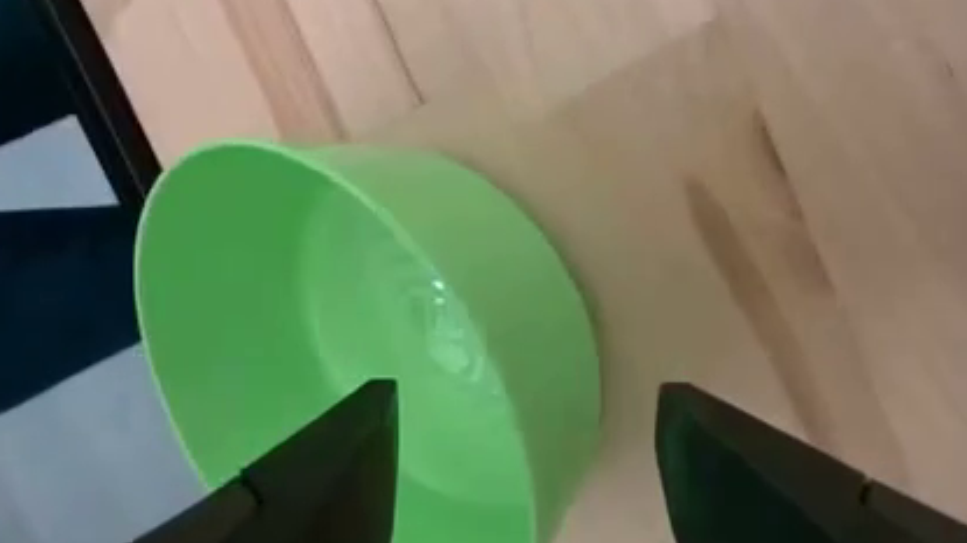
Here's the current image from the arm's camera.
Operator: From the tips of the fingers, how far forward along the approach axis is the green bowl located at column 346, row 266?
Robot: approx. 0.086 meters
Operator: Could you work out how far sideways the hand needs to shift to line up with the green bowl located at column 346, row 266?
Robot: 0.041 meters to the left
